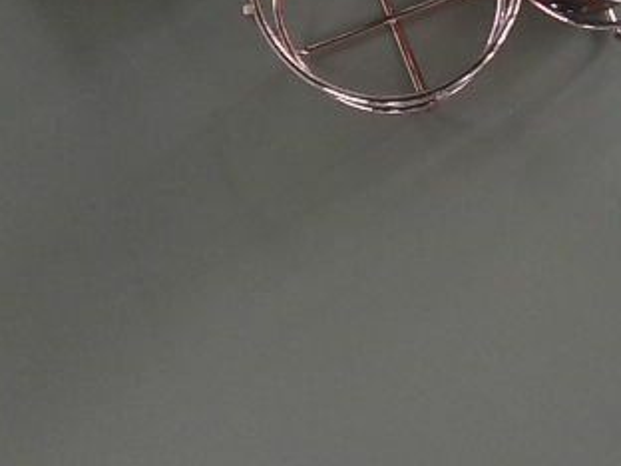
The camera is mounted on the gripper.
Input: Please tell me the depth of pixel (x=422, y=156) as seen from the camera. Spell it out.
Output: forty centimetres
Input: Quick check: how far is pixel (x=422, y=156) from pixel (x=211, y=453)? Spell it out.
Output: sixteen centimetres
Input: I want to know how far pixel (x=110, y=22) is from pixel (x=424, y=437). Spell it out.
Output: twenty-two centimetres
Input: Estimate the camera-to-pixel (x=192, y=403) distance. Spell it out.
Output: forty-two centimetres
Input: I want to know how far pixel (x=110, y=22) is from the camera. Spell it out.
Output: forty-one centimetres
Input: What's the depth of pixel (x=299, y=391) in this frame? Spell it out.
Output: forty-one centimetres
